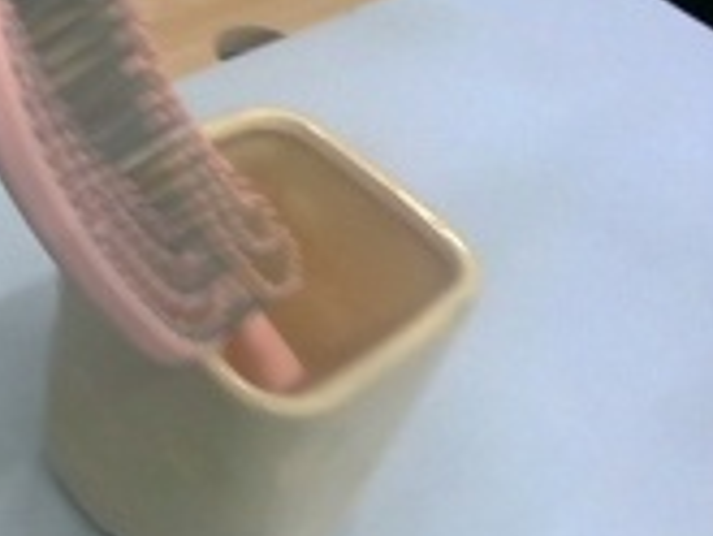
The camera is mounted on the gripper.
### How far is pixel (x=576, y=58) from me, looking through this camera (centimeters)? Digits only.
53.3

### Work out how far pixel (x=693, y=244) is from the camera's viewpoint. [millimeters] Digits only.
453

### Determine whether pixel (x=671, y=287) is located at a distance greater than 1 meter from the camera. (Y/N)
N

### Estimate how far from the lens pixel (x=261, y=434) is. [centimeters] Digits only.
19.7

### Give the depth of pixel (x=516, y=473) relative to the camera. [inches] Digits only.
13.4

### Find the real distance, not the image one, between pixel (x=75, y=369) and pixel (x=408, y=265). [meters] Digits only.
0.090

